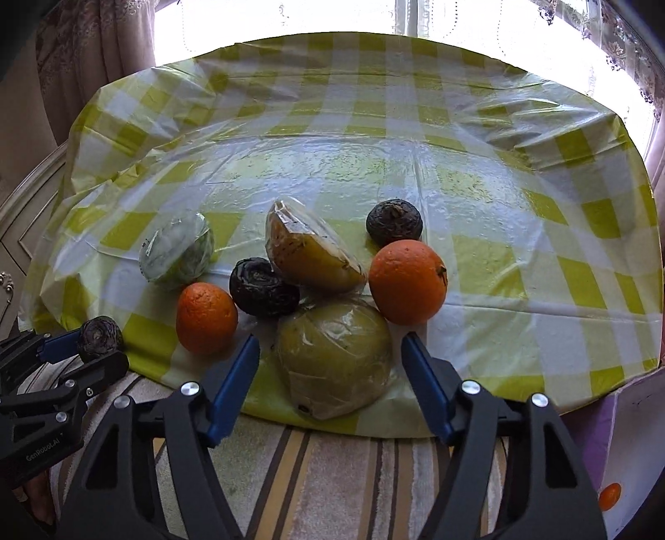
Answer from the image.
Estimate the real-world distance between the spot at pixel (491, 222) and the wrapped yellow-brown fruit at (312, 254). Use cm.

18 centimeters

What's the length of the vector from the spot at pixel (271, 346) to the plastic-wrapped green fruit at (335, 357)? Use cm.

5 centimeters

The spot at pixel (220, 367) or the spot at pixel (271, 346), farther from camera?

the spot at pixel (271, 346)

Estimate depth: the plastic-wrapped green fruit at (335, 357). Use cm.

10 centimeters

